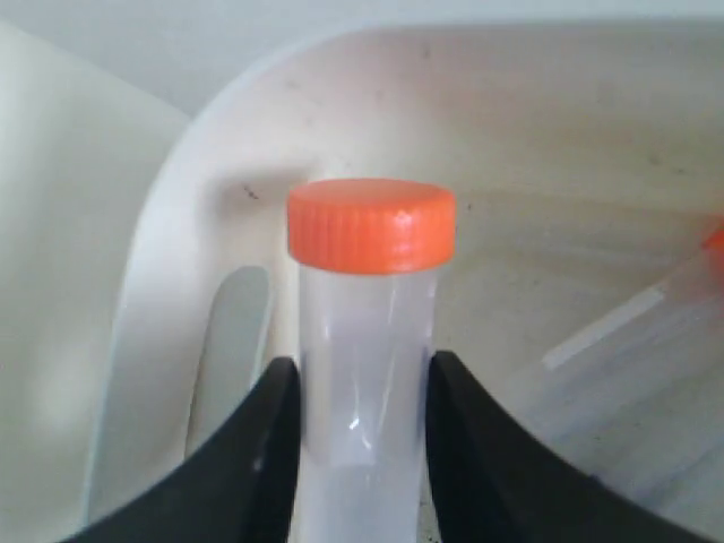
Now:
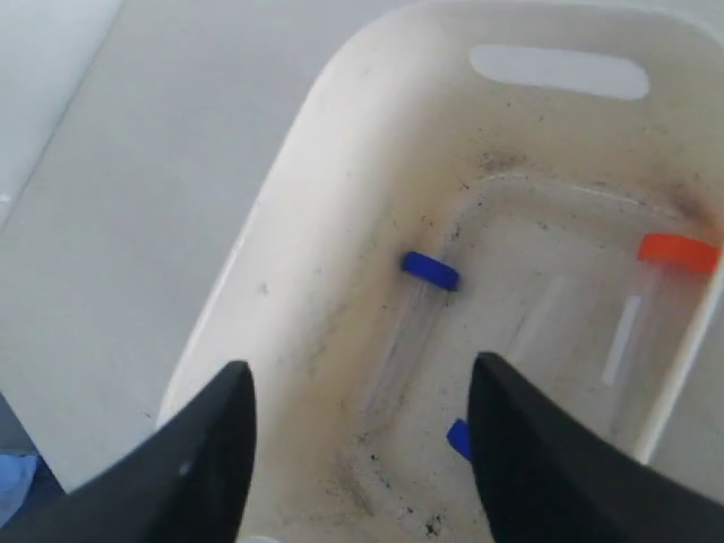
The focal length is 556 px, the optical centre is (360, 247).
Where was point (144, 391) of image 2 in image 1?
out of view
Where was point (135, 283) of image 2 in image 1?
out of view
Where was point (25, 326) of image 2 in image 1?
out of view
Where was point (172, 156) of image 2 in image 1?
out of view
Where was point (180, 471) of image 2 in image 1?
on the gripper
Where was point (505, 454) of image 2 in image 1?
on the gripper
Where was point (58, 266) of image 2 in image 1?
out of view
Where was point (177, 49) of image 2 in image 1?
out of view
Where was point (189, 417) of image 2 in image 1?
on the gripper
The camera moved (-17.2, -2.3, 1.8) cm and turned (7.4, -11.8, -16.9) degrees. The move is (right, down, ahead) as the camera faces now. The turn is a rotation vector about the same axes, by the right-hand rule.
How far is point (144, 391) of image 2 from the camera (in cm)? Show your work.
In image 1: out of view, so can't triangulate
Estimated depth ≈ 46.8 cm
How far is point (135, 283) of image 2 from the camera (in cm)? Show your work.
In image 1: out of view, so can't triangulate
Estimated depth ≈ 52.0 cm
